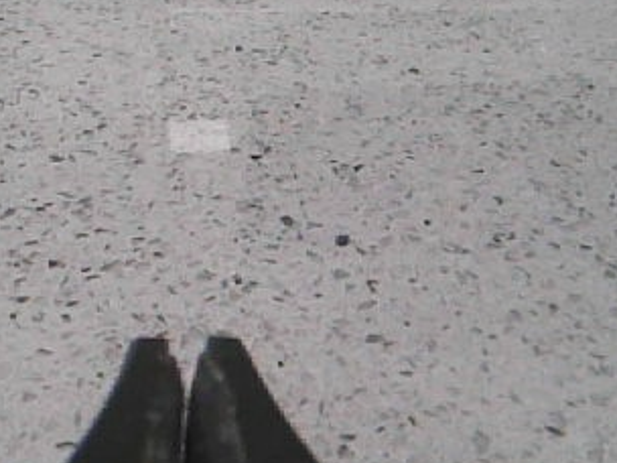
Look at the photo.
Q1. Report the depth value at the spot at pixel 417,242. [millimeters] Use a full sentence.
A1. Seen from the camera, the spot at pixel 417,242 lies at a depth of 207 mm.

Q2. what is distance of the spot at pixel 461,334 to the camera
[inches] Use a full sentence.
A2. From the viewpoint of this photo, the spot at pixel 461,334 is 7.5 in away.

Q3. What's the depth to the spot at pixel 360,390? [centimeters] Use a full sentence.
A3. The estimated depth of the spot at pixel 360,390 from the camera is 17.8 cm.

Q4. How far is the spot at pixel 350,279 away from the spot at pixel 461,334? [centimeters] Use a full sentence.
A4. distance from the spot at pixel 350,279 to the spot at pixel 461,334 is roughly 2.3 cm

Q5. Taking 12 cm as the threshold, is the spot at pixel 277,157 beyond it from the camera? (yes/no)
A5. yes

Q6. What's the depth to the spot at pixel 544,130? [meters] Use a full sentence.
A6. The camera sees the spot at pixel 544,130 at a depth of 0.240 m.

